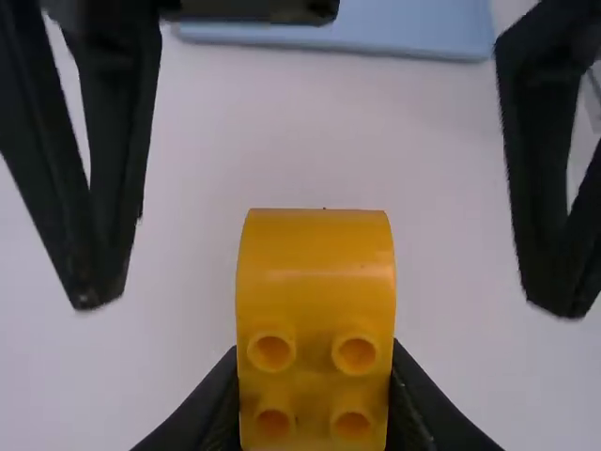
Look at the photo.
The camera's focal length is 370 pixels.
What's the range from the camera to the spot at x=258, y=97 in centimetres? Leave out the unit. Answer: 38.6
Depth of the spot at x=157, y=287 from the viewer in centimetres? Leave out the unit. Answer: 28.5
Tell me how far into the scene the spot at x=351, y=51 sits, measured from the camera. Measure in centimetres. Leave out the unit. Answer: 42.3
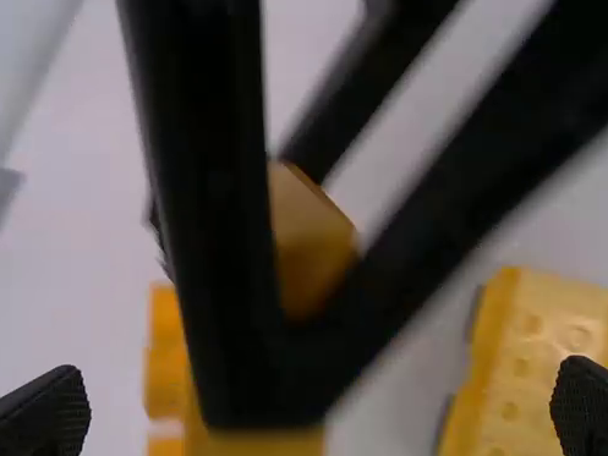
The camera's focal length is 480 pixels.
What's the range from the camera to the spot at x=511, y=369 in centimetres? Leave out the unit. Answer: 17.4
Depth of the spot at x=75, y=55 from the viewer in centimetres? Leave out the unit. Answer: 41.7
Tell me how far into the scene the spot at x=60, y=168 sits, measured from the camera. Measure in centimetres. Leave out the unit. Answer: 37.3
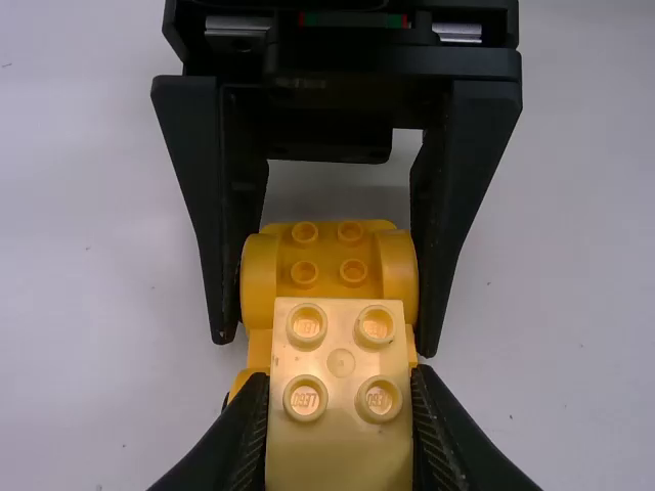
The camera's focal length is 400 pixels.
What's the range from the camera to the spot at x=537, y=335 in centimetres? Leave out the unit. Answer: 14.5
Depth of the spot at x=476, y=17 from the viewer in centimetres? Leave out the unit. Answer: 11.0
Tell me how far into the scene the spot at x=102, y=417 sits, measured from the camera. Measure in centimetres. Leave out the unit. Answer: 12.8
